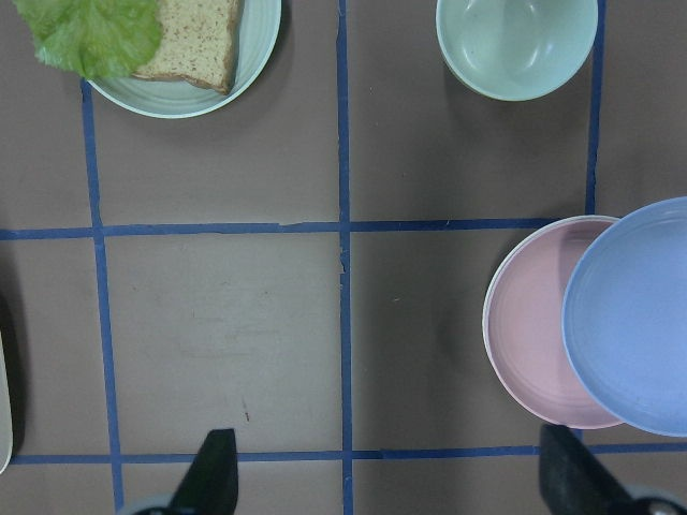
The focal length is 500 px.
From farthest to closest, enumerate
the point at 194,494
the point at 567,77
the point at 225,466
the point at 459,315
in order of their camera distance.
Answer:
the point at 459,315 > the point at 567,77 > the point at 225,466 > the point at 194,494

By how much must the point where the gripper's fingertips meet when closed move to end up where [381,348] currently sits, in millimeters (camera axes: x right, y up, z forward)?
(23, -33, 347)

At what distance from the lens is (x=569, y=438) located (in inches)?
5.26

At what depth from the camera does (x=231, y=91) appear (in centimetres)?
46.0

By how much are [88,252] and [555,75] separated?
0.465m

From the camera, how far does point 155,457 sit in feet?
1.703

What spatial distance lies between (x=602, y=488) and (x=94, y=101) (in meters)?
0.507

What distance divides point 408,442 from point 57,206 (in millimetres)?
425

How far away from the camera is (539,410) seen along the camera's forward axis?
0.486m

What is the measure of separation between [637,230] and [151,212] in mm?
455

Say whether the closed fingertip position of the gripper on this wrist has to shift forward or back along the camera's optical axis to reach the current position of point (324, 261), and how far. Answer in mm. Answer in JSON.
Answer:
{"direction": "forward", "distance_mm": 333}

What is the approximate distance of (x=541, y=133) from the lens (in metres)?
0.481

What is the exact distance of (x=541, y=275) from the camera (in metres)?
0.490

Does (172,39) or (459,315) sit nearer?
(172,39)

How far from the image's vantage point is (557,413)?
0.491 meters

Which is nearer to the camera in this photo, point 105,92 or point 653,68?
point 105,92

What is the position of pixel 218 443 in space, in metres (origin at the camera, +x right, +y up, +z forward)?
(-0.035, -0.051, 0.137)

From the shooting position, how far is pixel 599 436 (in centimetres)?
52.3

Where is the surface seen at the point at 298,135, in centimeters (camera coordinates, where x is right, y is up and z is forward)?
(-4.5, 11.9, 47.8)

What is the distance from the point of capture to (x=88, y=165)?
47.9 centimetres

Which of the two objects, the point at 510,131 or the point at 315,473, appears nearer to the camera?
the point at 510,131

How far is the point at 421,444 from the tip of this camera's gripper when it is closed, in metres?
0.392

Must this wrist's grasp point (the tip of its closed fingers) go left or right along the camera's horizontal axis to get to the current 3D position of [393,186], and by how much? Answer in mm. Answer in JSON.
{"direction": "right", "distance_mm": 33}

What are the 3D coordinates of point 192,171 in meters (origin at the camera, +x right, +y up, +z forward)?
(-0.148, 0.085, 0.480)

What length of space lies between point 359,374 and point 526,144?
282 millimetres

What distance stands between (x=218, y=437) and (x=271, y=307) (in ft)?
1.179

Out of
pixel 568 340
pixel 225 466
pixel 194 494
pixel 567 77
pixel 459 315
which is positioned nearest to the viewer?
pixel 194 494
